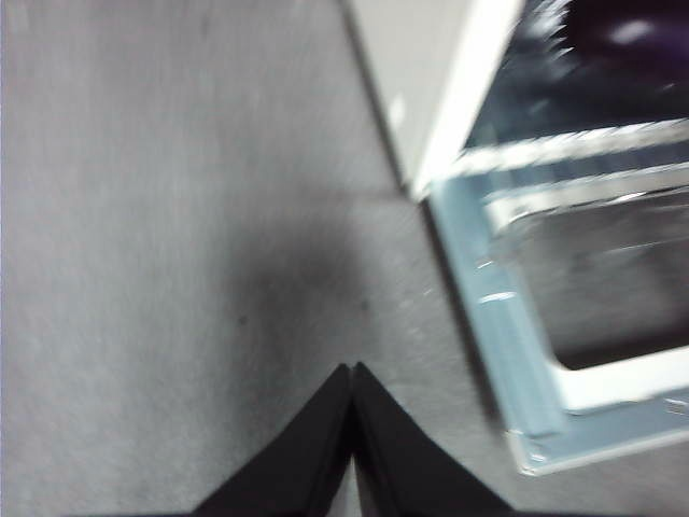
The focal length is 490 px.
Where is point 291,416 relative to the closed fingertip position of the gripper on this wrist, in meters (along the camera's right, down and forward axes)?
(-0.036, 0.060, 0.154)

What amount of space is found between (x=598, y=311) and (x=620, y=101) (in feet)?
0.424

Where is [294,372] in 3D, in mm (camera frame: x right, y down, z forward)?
(-34, 67, 288)

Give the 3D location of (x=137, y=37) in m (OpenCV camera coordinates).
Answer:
(-0.173, -0.178, 0.395)

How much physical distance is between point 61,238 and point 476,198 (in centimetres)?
26.5

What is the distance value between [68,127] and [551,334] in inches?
14.19

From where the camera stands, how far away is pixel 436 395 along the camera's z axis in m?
0.286

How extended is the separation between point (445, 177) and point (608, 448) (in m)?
0.165

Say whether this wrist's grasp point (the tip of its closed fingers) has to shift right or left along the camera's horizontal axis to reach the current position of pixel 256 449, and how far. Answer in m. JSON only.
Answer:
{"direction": "left", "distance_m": 0.054}

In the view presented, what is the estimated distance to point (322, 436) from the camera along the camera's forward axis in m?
0.086

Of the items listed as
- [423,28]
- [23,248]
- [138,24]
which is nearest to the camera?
[423,28]

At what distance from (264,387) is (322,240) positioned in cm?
10.1

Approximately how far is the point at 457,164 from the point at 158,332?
203 mm

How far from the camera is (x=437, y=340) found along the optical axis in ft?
0.988

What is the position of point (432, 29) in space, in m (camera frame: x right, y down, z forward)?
(0.034, -0.099, 0.213)

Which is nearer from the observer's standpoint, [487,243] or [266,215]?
[487,243]

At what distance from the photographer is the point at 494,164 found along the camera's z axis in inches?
11.57

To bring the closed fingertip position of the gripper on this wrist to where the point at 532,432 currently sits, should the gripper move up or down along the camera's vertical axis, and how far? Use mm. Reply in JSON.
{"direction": "down", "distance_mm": 55}

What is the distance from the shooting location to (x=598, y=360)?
0.299m

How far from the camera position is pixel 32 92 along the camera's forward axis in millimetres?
365

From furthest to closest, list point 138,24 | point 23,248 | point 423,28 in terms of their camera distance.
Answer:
point 138,24, point 23,248, point 423,28

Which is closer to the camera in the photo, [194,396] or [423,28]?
[423,28]

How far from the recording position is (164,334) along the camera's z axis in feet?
0.964

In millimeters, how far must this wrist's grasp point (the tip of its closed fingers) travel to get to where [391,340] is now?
179

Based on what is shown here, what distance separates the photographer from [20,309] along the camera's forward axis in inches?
11.64

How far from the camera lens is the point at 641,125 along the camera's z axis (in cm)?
29.7

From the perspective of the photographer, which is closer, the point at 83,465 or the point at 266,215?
the point at 83,465
